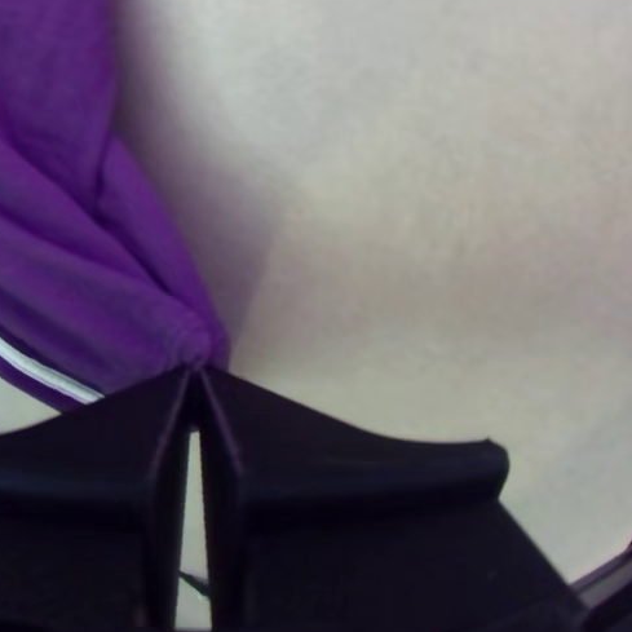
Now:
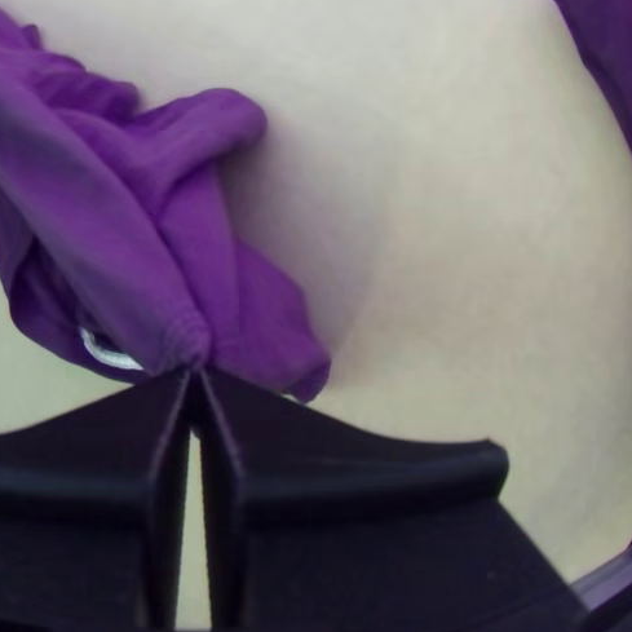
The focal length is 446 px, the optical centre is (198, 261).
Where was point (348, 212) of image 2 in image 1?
out of view
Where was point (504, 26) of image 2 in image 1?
out of view
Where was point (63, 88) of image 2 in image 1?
out of view
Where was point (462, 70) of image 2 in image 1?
out of view
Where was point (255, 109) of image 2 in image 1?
out of view
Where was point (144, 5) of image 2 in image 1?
out of view
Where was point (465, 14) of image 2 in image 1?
out of view
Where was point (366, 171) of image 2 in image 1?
out of view
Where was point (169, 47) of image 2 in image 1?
out of view
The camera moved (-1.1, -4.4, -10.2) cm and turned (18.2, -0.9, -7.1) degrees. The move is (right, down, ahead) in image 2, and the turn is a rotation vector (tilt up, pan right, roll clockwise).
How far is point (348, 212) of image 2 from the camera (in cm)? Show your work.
Same point in image 1: out of view, so can't triangulate
Depth ≈ 21.4 cm
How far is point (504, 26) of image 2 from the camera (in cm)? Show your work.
Same point in image 1: out of view, so can't triangulate
Depth ≈ 16.3 cm
